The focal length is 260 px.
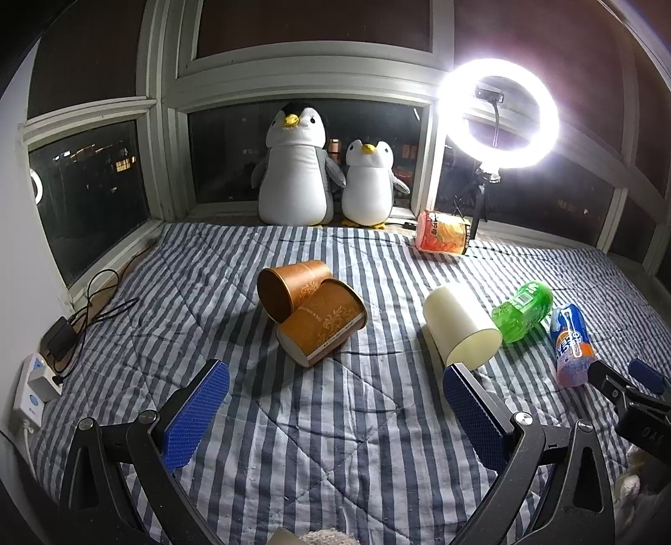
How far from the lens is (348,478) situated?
0.18 m

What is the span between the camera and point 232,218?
0.62 m

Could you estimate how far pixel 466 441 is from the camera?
0.20 m

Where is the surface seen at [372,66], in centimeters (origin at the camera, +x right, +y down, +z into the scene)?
(7.8, -48.6, 41.3)

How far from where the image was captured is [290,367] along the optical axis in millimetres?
276

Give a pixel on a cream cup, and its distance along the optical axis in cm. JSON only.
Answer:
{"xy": [460, 327], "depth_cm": 25.0}

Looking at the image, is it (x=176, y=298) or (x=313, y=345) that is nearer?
(x=313, y=345)

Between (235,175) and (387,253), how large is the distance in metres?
0.49

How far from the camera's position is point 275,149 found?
19.26 inches

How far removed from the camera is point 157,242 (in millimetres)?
500

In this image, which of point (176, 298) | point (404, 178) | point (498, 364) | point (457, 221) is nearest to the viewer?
point (498, 364)

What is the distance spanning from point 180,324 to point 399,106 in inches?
25.94

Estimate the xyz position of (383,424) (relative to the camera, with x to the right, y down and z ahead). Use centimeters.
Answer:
(4.6, 13.5, 22.4)

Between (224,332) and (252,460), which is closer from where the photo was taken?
(252,460)

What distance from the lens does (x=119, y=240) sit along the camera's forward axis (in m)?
0.49

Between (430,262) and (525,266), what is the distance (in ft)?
0.86

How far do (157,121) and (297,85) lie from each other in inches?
15.23

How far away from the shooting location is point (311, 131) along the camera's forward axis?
46.7cm
